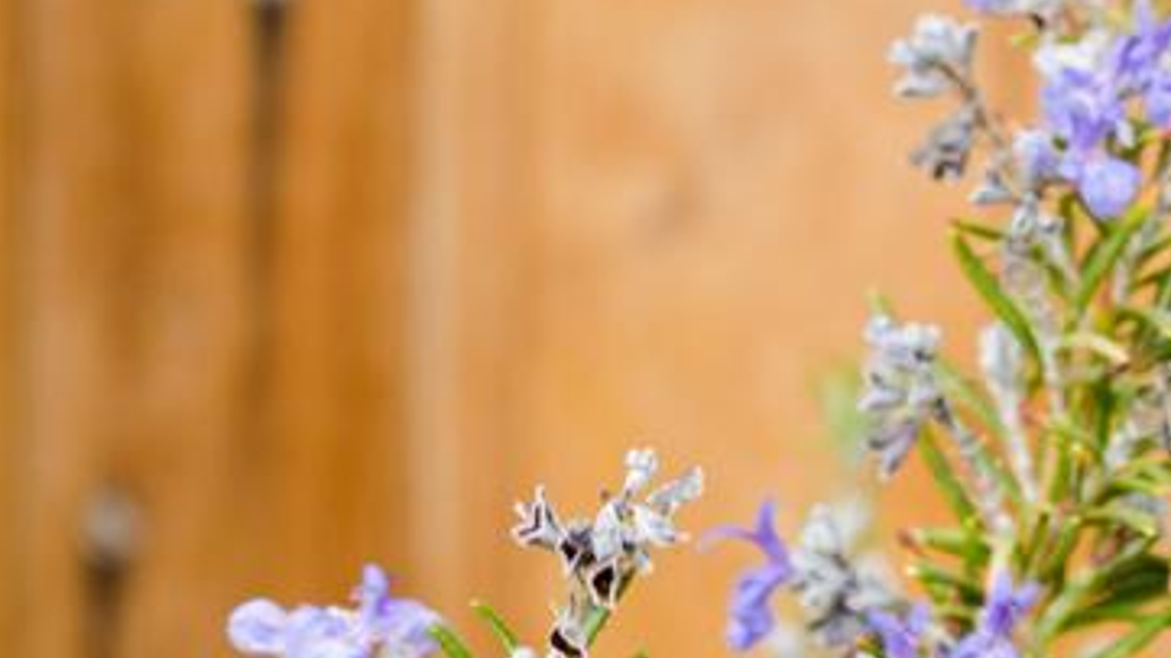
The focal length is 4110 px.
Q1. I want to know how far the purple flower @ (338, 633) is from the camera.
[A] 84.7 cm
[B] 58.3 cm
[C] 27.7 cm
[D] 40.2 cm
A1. D

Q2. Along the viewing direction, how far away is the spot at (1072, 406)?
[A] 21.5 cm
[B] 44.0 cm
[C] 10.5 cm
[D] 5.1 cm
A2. B

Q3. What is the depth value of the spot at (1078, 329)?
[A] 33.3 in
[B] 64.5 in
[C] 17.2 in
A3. C

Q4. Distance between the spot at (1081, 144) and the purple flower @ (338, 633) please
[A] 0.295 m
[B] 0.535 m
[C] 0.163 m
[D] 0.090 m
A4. D

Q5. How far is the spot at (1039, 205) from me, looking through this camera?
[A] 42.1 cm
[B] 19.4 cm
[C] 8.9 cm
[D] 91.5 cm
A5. A

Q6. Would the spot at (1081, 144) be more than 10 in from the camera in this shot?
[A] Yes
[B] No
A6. A

